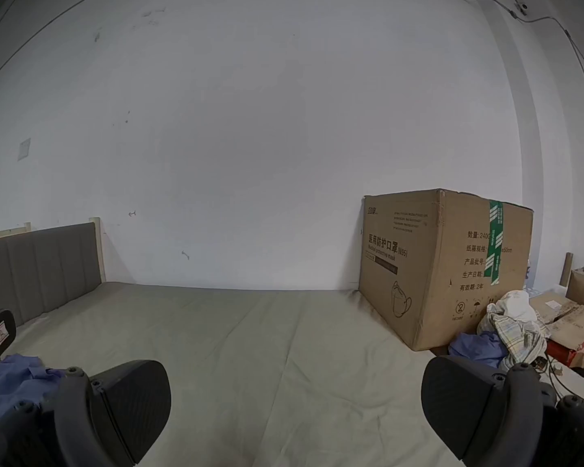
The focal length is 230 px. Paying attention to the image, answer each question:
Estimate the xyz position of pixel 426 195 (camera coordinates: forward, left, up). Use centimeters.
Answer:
(60.6, -39.8, 11.8)

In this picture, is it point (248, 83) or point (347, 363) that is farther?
point (248, 83)

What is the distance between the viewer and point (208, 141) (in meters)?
1.088

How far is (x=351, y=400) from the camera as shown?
41.7 centimetres

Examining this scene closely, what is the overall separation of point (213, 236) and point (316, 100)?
88.8 centimetres

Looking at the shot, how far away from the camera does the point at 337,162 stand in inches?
44.67

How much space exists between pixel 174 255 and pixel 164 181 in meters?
0.400

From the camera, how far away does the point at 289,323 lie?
796 mm

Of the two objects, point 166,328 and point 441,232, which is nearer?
point 441,232

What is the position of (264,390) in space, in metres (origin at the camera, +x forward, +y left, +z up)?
(0.453, 0.067, -0.362)

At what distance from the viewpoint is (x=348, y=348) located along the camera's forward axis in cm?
63.3

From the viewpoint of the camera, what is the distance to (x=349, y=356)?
23.29 inches

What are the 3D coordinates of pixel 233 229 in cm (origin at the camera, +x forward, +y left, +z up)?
(114.3, 29.7, 2.2)

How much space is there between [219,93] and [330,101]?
23.21 inches

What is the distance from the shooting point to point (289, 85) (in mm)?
1075

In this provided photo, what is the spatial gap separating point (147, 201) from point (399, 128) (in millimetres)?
1439

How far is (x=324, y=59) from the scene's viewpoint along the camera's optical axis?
1.062m

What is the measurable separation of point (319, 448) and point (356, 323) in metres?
0.549

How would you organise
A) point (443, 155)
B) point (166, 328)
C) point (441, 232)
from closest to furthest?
point (441, 232)
point (166, 328)
point (443, 155)

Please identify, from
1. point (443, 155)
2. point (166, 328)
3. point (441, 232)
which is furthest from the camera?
point (443, 155)

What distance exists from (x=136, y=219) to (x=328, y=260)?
1.081m

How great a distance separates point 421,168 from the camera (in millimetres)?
1156

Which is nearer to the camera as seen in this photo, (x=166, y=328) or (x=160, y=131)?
(x=166, y=328)
